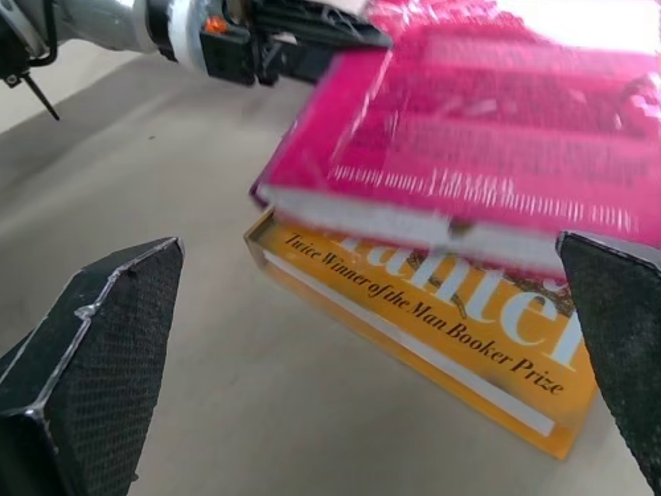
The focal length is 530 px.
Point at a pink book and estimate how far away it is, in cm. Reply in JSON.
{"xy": [501, 131], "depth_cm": 21.7}
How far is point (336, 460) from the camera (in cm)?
19.3
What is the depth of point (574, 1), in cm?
26.5
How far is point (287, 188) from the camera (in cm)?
22.2
